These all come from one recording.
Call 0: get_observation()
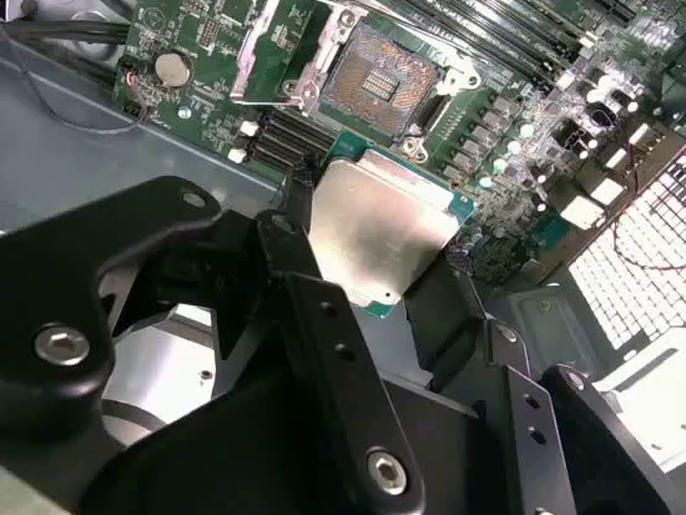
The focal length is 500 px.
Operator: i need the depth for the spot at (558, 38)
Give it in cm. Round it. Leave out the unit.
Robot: 28
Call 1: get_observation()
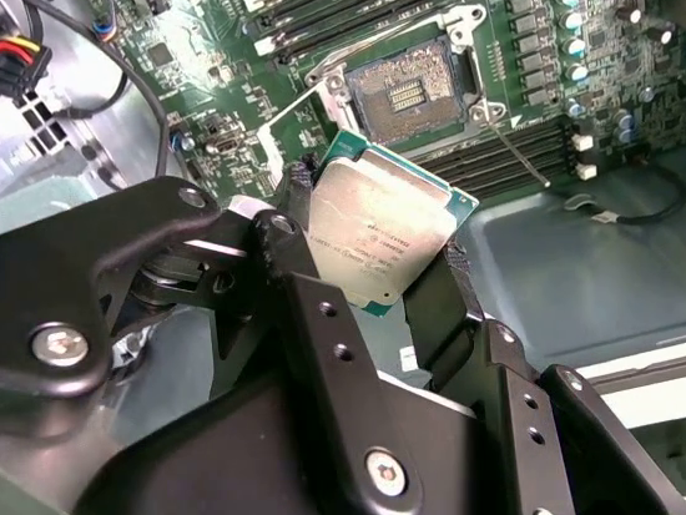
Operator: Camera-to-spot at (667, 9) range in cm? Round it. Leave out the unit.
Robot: 25
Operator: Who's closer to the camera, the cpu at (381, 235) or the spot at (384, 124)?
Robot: cpu at (381, 235)
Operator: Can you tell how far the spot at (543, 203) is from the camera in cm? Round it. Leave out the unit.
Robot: 32
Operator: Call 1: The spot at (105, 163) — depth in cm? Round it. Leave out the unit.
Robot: 32
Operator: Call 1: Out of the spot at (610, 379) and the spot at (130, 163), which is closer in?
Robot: spot at (610, 379)
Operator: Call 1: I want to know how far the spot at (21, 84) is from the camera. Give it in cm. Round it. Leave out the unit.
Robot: 20
